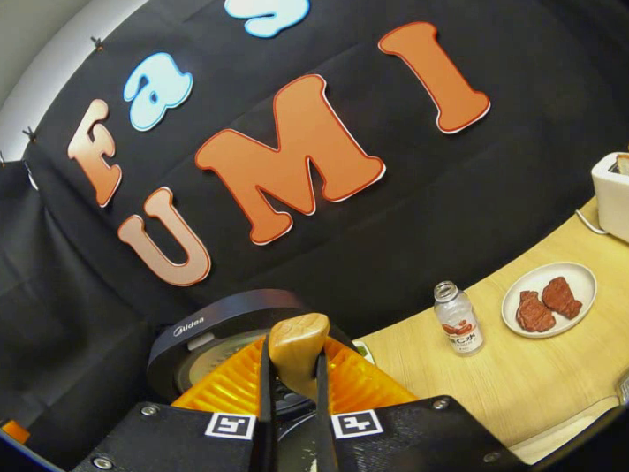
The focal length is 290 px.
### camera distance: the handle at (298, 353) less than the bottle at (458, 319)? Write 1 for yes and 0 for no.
1

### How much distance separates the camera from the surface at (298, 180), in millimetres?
615 millimetres

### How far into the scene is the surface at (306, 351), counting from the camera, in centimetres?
11.7 centimetres

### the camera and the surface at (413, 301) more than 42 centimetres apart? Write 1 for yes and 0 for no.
1

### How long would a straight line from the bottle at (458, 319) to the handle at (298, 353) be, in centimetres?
39.0 centimetres

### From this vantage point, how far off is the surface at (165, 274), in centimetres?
80.3 centimetres

